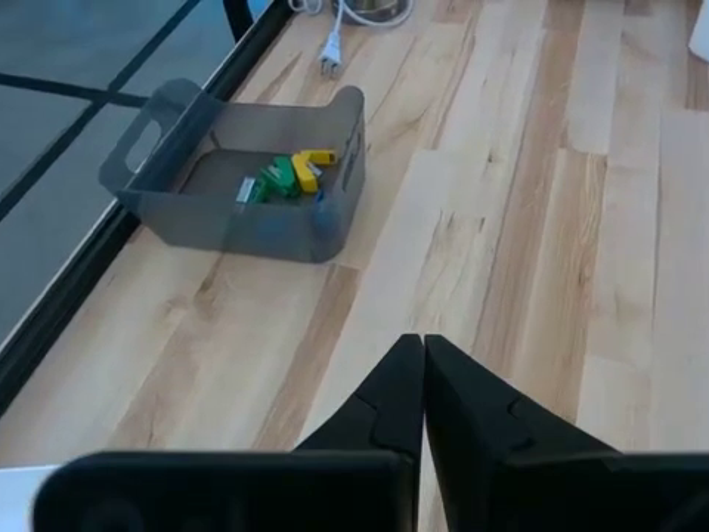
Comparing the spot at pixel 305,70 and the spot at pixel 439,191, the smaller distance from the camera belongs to the spot at pixel 439,191.
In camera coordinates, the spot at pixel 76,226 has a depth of 169 cm.
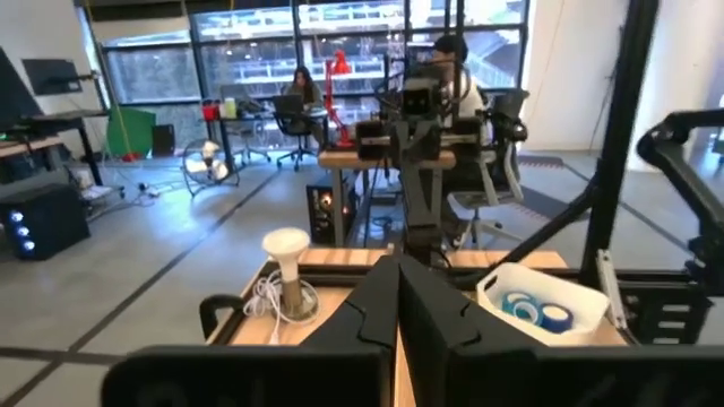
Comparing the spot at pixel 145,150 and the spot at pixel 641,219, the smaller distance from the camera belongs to the spot at pixel 641,219.
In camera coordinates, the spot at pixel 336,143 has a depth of 228 cm.
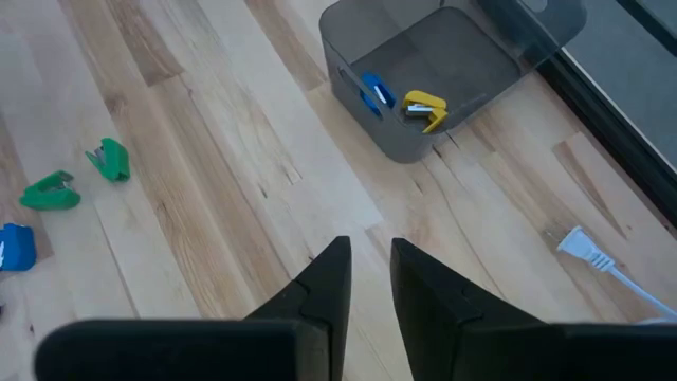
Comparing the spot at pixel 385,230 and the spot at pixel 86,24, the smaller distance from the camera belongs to the spot at pixel 385,230.
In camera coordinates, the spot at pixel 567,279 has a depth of 30 cm.
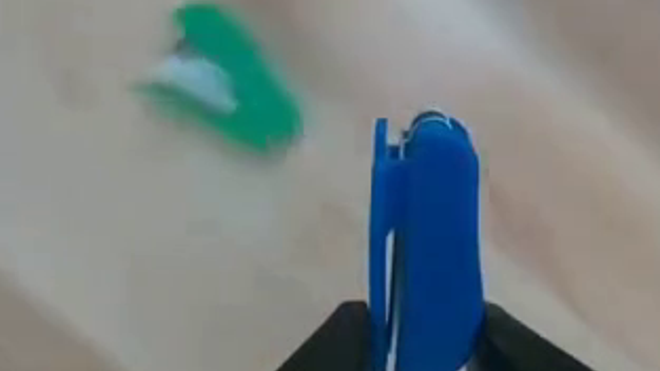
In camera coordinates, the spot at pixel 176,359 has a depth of 18 cm.
